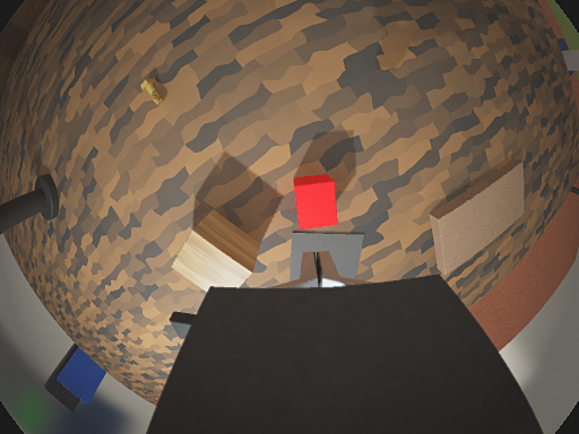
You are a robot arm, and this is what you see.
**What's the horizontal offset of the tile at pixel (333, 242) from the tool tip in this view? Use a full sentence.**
Compared with the fingertips, the tile at pixel (333, 242) sits off to the side by 3.4 centimeters right.

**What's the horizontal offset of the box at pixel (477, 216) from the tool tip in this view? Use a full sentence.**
Compared with the fingertips, the box at pixel (477, 216) sits off to the side by 24.3 centimeters right.

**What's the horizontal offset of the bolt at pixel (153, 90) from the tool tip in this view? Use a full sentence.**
Compared with the fingertips, the bolt at pixel (153, 90) sits off to the side by 16.9 centimeters left.

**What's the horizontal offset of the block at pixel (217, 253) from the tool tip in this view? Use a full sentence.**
Compared with the fingertips, the block at pixel (217, 253) sits off to the side by 8.2 centimeters left.

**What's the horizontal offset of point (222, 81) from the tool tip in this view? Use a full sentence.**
Compared with the fingertips, point (222, 81) sits off to the side by 8.8 centimeters left.

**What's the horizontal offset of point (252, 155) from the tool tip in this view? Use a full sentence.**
Compared with the fingertips, point (252, 155) sits off to the side by 5.6 centimeters left.

